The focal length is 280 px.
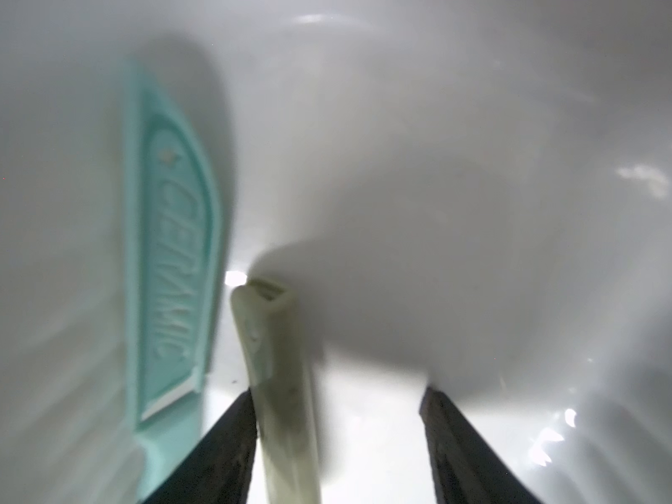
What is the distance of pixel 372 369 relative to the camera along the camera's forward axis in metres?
0.091

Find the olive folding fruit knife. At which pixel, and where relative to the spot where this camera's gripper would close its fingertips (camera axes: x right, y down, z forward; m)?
[279, 350], offset (-0.019, -0.024, -0.019)

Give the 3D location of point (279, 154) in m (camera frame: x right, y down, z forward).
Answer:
(-0.013, -0.021, 0.064)

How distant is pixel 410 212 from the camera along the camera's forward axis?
0.069 metres

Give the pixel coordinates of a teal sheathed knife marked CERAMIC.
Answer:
(169,261)

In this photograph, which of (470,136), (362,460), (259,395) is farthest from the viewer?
(362,460)

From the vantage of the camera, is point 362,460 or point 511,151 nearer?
point 511,151

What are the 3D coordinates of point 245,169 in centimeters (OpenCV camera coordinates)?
(-2.1, -1.8, 6.6)

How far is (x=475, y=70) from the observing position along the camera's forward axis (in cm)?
5.5

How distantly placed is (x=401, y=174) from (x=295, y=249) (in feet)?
0.105

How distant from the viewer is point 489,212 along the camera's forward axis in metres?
0.068

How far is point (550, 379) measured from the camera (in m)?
0.089

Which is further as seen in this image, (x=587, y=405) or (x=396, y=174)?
(x=587, y=405)

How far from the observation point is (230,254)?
76 millimetres

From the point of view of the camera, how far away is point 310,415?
0.091 meters

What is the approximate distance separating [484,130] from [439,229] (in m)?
0.023

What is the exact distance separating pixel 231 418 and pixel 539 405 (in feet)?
0.324

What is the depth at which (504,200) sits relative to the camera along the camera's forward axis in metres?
0.066
